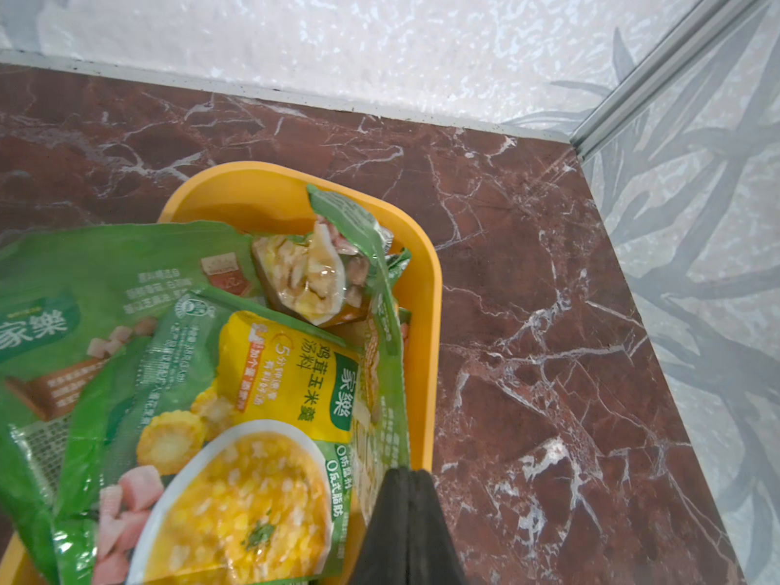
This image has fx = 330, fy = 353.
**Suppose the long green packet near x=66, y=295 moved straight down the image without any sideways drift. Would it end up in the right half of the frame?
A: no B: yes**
A

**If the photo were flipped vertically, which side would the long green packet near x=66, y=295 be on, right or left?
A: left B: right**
A

